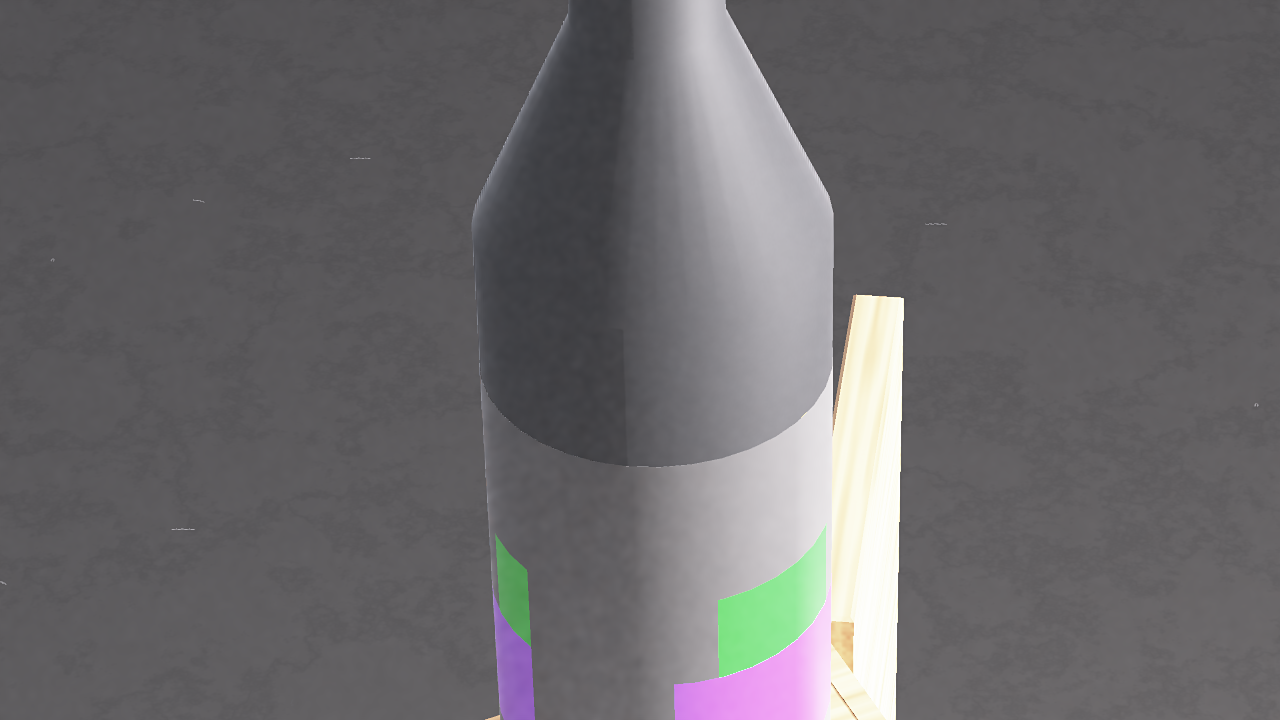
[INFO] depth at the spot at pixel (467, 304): 2.02 m
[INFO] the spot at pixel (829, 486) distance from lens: 0.92 m
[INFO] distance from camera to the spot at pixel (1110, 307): 2.01 m
